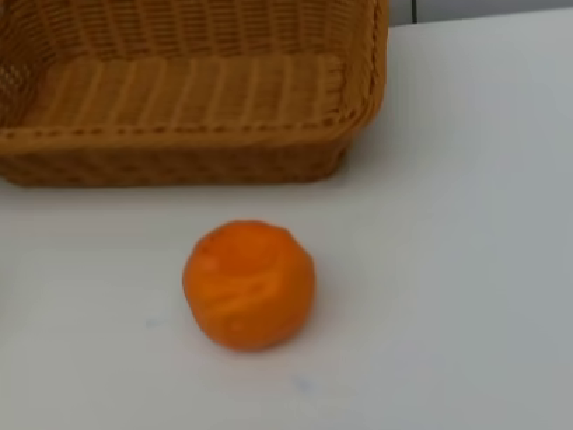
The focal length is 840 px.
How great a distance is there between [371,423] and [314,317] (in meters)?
0.076

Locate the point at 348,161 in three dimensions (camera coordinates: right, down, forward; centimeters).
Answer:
(4.1, -3.6, 56.4)

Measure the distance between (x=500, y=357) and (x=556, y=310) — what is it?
0.045 m

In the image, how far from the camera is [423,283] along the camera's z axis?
48.0 centimetres

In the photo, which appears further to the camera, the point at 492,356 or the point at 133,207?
the point at 133,207

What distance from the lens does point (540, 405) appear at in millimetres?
413

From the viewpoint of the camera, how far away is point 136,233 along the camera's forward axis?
21.31 inches

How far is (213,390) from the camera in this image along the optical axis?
447mm

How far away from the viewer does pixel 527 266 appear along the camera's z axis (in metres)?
0.479

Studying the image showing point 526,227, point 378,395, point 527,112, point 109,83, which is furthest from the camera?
point 109,83

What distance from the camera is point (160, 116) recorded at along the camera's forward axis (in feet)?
2.054

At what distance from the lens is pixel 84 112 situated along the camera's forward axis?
640 mm

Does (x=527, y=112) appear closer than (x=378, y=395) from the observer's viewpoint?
No

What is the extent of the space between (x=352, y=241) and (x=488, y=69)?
0.638 ft

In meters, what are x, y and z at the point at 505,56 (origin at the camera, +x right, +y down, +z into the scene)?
(0.161, -0.117, 0.625)

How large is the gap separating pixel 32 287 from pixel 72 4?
24.6cm

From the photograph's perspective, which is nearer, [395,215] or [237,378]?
[237,378]

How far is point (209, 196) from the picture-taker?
557 mm

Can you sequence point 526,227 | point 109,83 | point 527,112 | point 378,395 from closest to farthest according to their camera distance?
point 378,395
point 526,227
point 527,112
point 109,83

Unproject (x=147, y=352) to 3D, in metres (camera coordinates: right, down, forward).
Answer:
(-0.077, 0.076, 0.471)

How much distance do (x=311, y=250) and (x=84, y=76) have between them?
0.269 m

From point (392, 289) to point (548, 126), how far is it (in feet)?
0.572

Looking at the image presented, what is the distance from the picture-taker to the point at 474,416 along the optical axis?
0.414 metres
